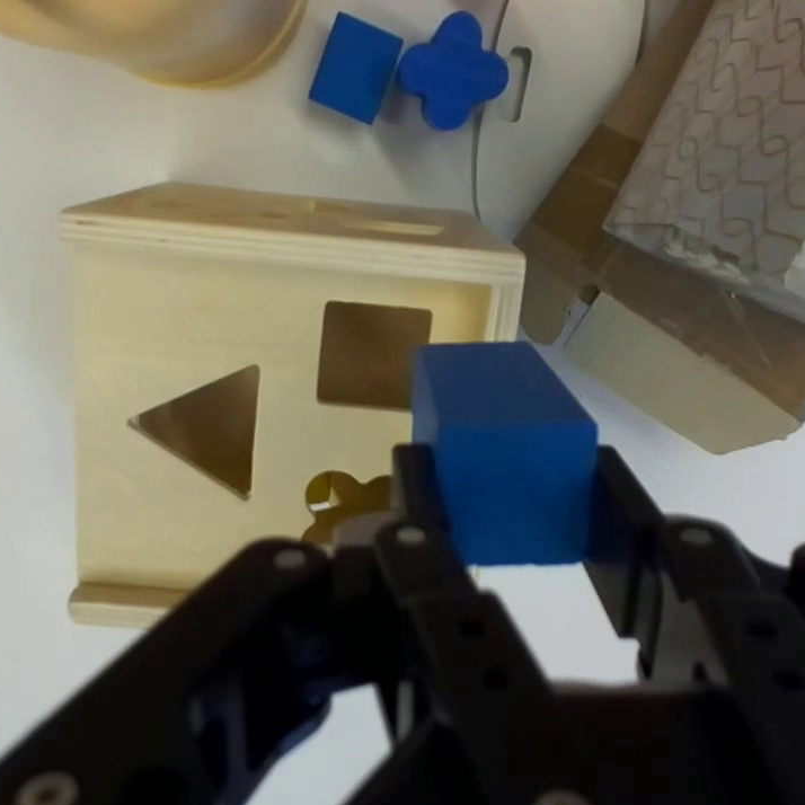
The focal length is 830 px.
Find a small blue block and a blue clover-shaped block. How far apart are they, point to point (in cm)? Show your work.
Small blue block: pixel (352, 74), depth ≈ 34.5 cm
Blue clover-shaped block: pixel (452, 74), depth ≈ 32.6 cm
Gap in the image plane ≈ 4.0 cm
Depth gap = 34.5 − 32.6 = 1.9 cm
Distance = √(gap in the image plane² + depth gap²) = √(4.0² + 1.9²) = 4.4 cm
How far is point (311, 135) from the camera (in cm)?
36.8
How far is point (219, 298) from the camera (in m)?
0.257
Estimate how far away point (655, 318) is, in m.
0.348
